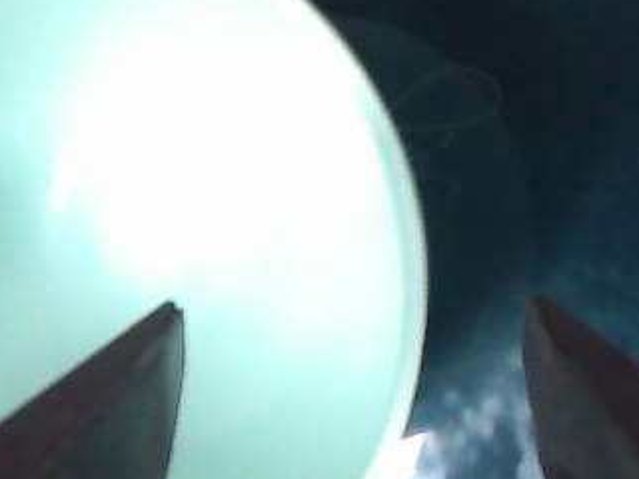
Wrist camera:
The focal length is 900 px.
> Find: distance between gripper tips and the teal bowl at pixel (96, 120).
a: 101 millimeters
b: 600 millimeters
c: 183 millimeters
d: 331 millimeters
a: 101 millimeters
